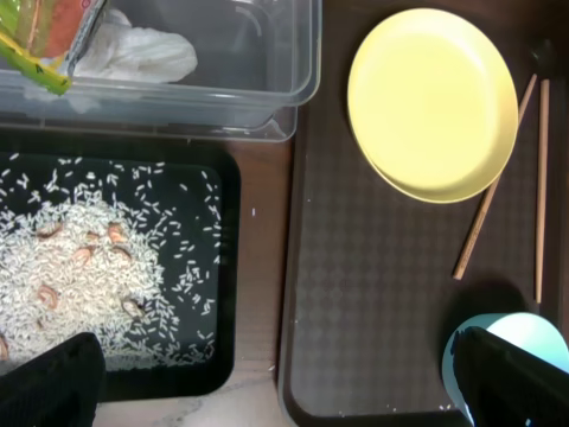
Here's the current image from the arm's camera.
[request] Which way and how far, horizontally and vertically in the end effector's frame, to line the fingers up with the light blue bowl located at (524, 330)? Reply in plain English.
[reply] In the gripper's frame, pointing the fingers straight at the light blue bowl located at (524, 330) calls for a shift of 24.4 cm to the right and 19.4 cm down.
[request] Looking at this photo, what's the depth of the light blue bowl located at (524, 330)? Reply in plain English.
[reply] The light blue bowl located at (524, 330) lies at roughly 37.4 cm from the camera.
